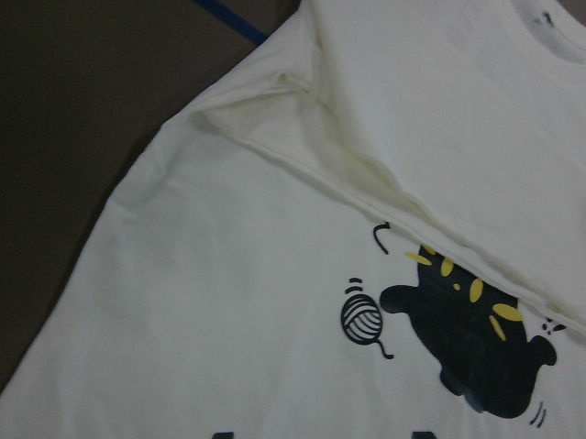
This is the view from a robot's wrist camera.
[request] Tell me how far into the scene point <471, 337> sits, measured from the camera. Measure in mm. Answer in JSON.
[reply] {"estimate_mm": 302}
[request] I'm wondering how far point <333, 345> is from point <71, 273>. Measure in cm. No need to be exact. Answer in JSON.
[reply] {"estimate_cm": 15}
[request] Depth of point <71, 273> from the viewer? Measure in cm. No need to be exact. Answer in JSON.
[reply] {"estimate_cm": 20}
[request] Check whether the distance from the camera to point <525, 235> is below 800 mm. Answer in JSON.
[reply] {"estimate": true}
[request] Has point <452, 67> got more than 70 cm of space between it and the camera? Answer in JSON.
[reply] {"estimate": false}
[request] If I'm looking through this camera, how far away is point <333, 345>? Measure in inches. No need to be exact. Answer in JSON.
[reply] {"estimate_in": 10}
